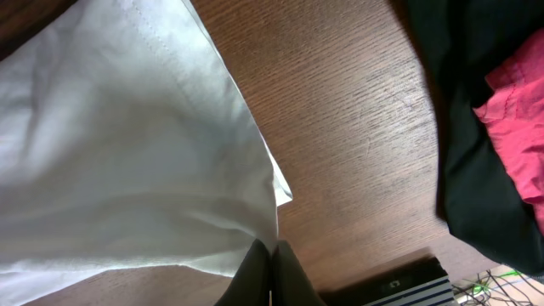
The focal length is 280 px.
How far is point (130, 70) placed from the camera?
0.161 m

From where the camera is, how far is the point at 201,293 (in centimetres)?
27.6

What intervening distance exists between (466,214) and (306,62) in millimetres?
192

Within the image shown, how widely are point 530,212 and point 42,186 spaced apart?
15.38 inches

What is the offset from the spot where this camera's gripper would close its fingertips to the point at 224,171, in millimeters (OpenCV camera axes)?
(-32, -21, 104)

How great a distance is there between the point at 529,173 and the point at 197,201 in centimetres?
26.0

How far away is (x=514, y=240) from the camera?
236mm

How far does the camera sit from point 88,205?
0.206 meters

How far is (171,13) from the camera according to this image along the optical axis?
14.5cm

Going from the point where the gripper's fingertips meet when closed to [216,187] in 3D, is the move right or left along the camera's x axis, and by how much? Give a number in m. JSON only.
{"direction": "left", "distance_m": 0.039}

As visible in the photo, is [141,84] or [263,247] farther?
[141,84]

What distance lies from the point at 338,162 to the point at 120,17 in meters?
0.164

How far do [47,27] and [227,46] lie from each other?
0.093m

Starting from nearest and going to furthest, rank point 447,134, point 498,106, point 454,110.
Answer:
point 498,106 < point 454,110 < point 447,134

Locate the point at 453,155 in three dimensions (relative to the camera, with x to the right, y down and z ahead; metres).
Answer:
(0.136, 0.003, 0.202)

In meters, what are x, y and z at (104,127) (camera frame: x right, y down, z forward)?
(-0.107, -0.016, 0.178)

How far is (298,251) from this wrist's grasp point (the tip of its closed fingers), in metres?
0.171

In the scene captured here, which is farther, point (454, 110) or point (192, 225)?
point (192, 225)

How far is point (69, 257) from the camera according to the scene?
0.225 meters

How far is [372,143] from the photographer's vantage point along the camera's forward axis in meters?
0.198

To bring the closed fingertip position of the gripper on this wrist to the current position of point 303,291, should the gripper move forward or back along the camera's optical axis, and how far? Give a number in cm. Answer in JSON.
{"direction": "back", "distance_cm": 3.5}

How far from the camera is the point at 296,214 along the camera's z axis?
23.0 cm

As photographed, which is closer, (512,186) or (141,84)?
(141,84)

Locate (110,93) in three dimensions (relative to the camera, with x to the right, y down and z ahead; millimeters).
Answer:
(-97, -36, 167)

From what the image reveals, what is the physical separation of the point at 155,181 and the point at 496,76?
218 mm

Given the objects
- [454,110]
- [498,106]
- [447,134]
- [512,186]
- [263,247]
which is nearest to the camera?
[263,247]

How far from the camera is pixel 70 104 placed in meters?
0.166
